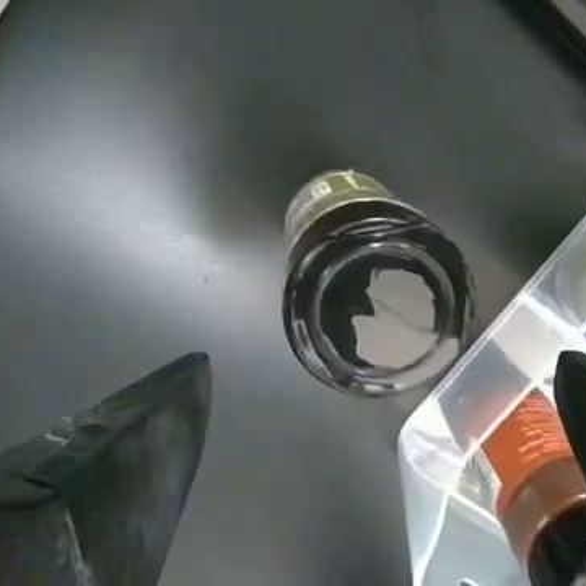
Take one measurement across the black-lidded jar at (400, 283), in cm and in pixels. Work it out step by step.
True size: about 4.2 cm
Opposite edges: (285, 283), (471, 283)
Size in the image = 471 - 285 = 186 px
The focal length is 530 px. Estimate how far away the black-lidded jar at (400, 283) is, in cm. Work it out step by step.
Depth = focal length * true size / size in the image = 530 * 4.2 / 186 = 12.0 cm
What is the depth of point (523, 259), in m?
0.229
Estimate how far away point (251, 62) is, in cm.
19.8
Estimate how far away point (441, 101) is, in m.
0.208
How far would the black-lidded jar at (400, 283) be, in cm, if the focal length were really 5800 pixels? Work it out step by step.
Depth = focal length * true size / size in the image = 5800 * 4.2 / 186 = 131.0 cm
